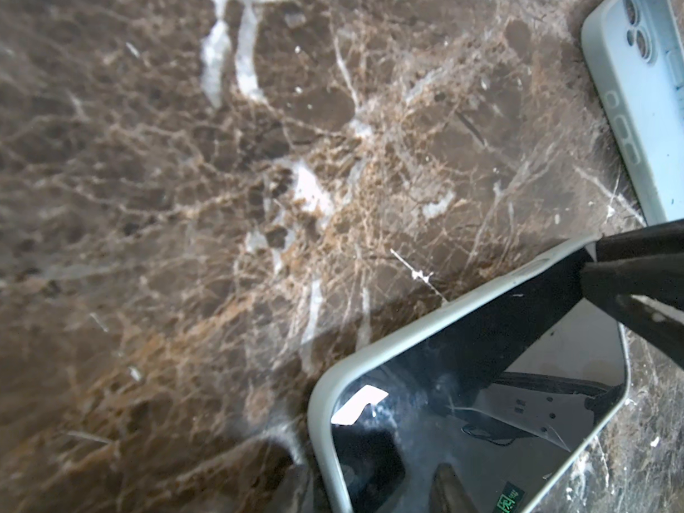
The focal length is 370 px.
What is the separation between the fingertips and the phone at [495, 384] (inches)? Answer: 2.2 inches
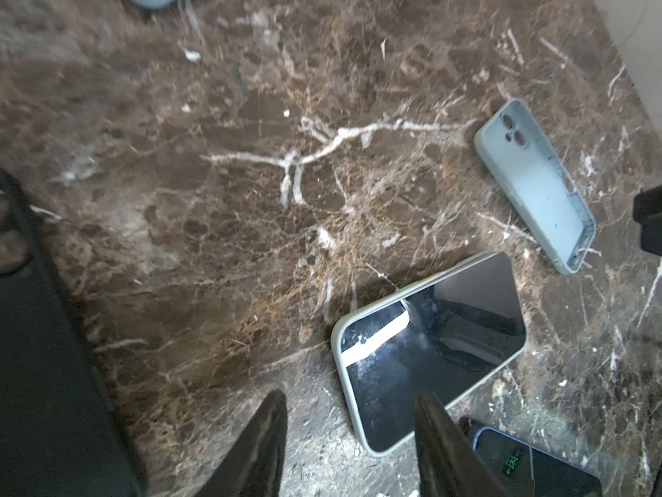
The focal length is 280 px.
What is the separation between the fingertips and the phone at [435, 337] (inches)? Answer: 3.9 inches
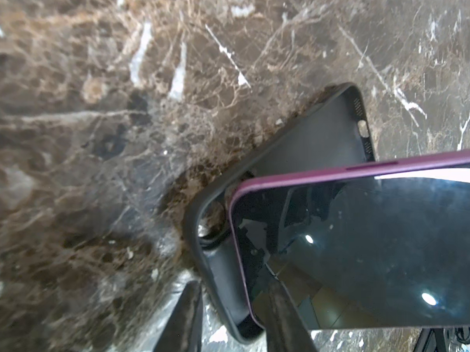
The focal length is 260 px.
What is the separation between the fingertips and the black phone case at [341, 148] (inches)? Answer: 4.7 inches
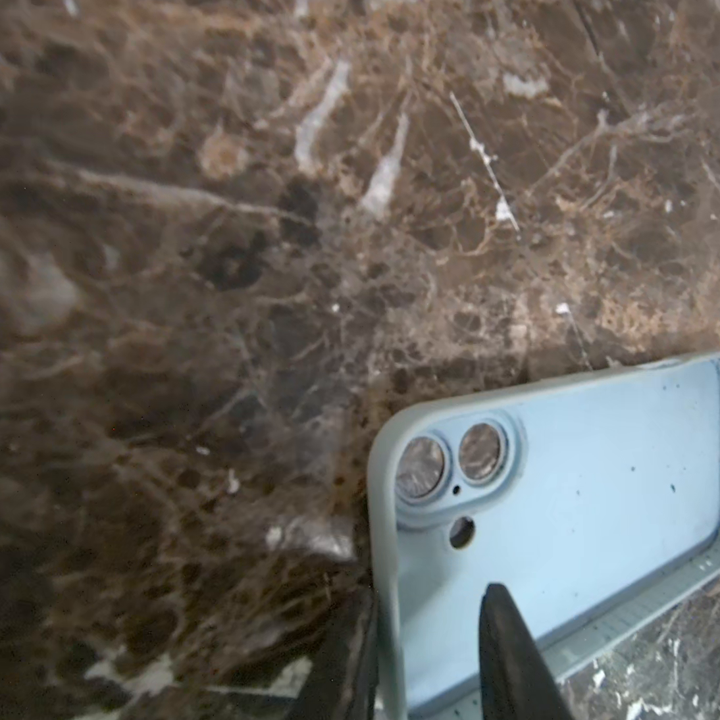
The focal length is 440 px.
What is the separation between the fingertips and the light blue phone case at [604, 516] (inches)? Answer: 2.8 inches
